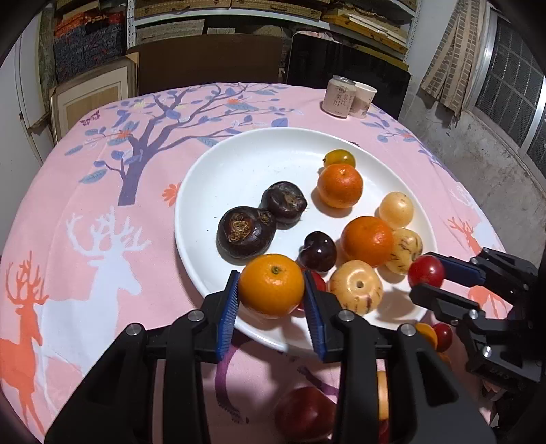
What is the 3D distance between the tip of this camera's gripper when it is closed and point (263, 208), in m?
0.065

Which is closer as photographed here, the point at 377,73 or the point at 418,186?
the point at 418,186

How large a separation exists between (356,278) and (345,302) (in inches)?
0.69

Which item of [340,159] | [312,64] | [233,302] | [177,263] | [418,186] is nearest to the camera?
[233,302]

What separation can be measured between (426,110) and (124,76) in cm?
201.7

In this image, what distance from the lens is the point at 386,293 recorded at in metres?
0.159

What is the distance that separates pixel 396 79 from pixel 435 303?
1.719 meters

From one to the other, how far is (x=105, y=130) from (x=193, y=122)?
0.184 metres

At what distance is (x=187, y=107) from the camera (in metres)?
0.348

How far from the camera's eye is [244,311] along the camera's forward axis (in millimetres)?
121

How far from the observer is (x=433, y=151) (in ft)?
3.788

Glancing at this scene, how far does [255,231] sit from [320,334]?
0.317ft

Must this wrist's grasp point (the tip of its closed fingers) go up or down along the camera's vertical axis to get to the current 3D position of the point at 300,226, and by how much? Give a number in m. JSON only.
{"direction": "up", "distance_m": 0.033}

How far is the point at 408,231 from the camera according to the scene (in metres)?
0.156

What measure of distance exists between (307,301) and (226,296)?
0.039 meters

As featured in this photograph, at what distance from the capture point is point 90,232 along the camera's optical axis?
0.154 meters

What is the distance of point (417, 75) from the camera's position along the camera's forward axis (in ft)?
3.328

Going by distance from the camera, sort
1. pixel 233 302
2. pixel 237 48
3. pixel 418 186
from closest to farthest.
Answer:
pixel 233 302 < pixel 418 186 < pixel 237 48

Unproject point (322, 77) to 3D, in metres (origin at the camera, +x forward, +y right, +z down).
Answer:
(1.014, 0.316, -0.894)

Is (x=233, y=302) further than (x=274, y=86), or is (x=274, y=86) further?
(x=274, y=86)

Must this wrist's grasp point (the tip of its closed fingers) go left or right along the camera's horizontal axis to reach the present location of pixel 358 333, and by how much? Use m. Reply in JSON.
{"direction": "right", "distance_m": 0.032}

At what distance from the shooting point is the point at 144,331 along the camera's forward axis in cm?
6.2

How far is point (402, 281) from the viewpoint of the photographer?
0.540 ft

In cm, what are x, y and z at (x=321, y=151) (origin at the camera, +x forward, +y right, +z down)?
(25.8, 6.8, -9.7)

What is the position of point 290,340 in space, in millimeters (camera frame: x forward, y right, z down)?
(110, 12, 68)

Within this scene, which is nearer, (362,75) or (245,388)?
(245,388)

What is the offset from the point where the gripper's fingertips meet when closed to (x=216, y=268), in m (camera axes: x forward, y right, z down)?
(0.015, -0.038, -0.004)
